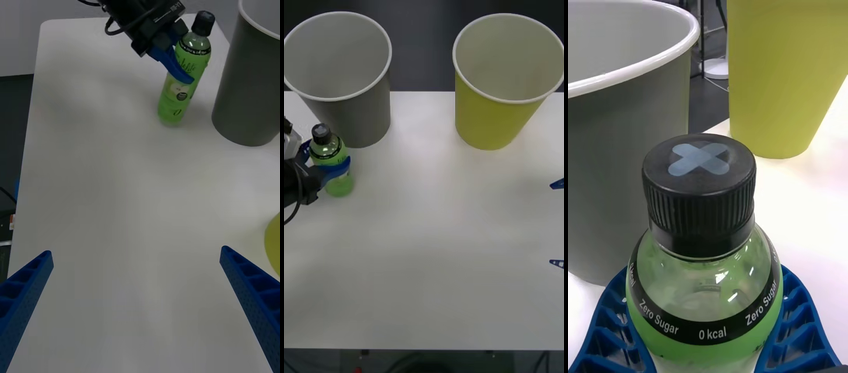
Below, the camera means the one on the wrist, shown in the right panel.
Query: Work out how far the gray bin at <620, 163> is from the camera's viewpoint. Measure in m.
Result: Somewhere near 0.131 metres.
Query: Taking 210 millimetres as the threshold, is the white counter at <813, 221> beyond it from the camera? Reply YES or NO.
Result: YES
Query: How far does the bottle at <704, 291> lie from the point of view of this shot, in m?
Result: It's 0.088 metres away.
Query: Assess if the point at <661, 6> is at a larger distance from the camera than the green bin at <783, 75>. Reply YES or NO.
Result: NO
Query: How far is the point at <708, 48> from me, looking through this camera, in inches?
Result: Maybe 105.6 inches.
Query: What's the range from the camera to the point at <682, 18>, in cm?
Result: Somewhere near 16.5 centimetres.
